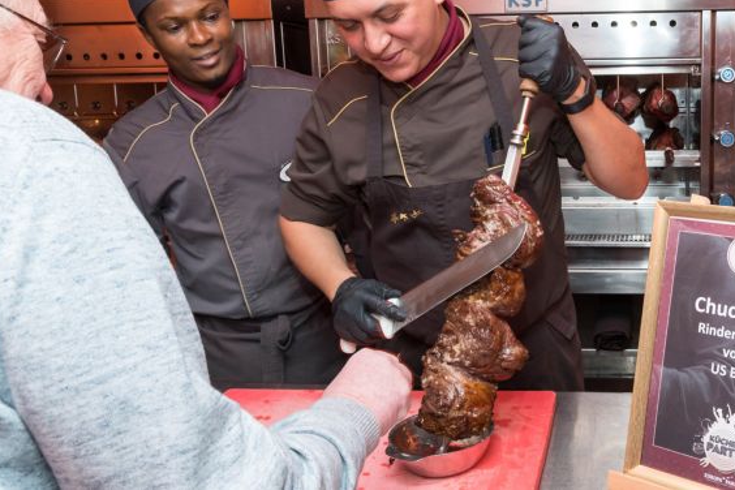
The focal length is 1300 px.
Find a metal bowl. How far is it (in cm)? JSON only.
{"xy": [434, 450], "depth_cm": 206.6}
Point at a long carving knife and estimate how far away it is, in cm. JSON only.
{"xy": [448, 282], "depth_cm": 211.5}
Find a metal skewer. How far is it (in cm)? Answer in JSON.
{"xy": [519, 133], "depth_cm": 219.8}
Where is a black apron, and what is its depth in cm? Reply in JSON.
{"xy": [438, 252], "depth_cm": 247.7}
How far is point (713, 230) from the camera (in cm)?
177.4
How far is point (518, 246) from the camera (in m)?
2.158
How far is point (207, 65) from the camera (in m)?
2.856
